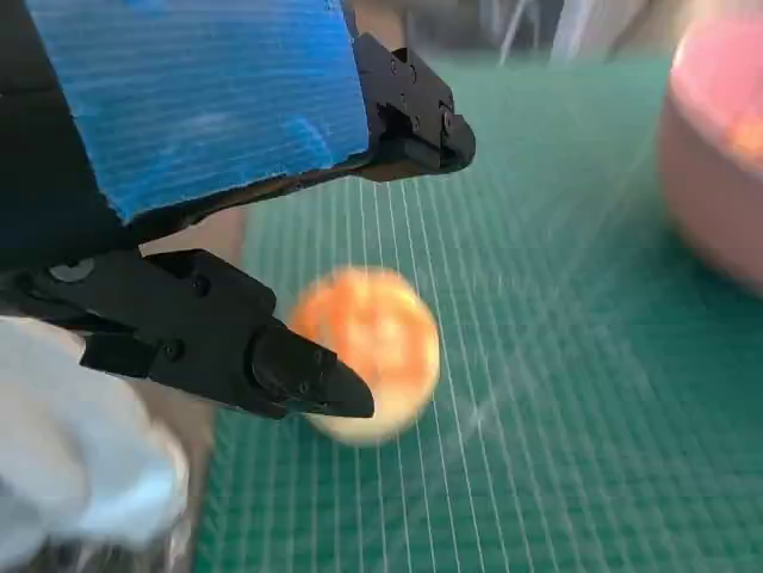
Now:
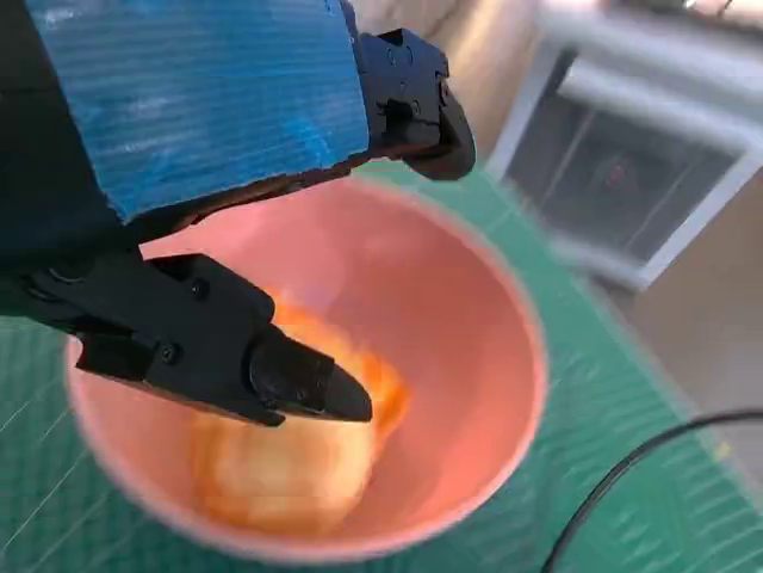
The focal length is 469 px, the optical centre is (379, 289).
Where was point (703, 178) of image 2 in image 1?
out of view
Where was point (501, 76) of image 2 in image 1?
out of view
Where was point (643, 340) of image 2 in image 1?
out of view
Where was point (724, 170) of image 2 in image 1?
out of view
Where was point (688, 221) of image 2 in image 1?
out of view
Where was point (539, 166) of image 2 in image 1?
out of view
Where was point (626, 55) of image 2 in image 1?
out of view
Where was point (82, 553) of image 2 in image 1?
[608, 306]
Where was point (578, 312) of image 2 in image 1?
out of view
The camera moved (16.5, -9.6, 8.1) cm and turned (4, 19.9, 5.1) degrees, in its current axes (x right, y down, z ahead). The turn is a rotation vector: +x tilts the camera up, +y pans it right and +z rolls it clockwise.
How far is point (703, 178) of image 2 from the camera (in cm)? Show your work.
In image 1: out of view, so can't triangulate
Depth by eye ≈ 99.3 cm
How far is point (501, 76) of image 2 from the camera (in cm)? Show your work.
In image 1: out of view, so can't triangulate
Depth by eye ≈ 190.9 cm
